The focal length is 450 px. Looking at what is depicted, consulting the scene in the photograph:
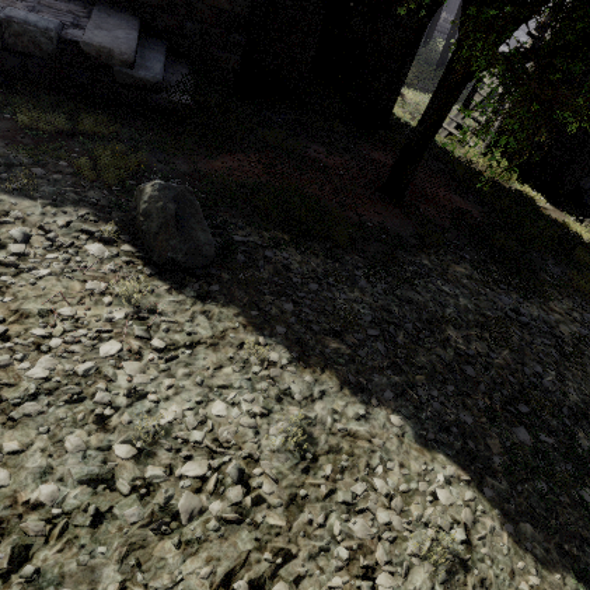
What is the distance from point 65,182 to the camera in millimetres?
6668

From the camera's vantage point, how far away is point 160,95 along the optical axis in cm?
928

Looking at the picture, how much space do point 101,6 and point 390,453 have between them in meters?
10.4

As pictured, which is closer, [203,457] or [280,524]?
[280,524]

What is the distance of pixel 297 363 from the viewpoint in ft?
17.0

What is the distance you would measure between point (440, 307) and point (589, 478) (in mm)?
3126

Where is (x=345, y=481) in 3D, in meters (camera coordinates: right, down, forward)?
(0.49, 1.76, 4.15)

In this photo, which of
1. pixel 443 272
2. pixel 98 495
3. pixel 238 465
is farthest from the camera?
pixel 443 272

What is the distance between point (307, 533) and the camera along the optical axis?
12.1 ft

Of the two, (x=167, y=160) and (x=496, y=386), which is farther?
(x=167, y=160)

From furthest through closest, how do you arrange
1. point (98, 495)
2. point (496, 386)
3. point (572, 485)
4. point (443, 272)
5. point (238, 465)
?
point (443, 272) → point (496, 386) → point (572, 485) → point (238, 465) → point (98, 495)

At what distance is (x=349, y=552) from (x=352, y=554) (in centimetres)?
5

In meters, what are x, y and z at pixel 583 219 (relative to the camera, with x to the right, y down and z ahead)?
(8.88, -2.33, 12.78)

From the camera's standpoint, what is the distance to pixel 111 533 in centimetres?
334

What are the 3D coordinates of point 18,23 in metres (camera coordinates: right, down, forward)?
(-4.48, -4.49, 8.20)

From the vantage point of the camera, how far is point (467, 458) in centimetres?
478

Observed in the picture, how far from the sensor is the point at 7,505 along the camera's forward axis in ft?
10.9

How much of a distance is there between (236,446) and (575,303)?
8.01m

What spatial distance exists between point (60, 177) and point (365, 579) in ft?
20.7

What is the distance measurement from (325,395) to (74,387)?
238 centimetres

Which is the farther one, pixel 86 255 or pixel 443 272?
pixel 443 272

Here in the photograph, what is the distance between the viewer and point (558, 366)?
681 centimetres

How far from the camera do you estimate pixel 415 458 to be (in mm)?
4583
